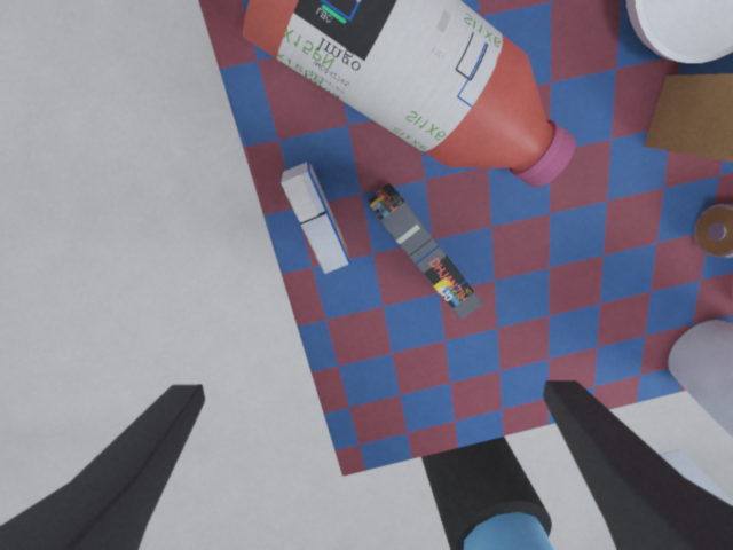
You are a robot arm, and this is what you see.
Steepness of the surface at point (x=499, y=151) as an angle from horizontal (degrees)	41°
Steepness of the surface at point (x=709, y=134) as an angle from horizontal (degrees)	90°
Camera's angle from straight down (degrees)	26°
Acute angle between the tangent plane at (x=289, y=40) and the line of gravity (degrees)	42°
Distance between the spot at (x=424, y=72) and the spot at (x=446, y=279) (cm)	10.5 centimetres
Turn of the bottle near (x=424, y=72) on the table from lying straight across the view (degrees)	31°
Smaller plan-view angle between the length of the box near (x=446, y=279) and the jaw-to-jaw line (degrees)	53°
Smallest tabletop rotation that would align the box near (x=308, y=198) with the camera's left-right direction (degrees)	69°
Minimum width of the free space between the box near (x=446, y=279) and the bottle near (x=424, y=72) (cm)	2.3 centimetres
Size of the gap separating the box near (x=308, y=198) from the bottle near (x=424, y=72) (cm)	3.4 centimetres
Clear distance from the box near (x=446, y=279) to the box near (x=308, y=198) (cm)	2.1 centimetres
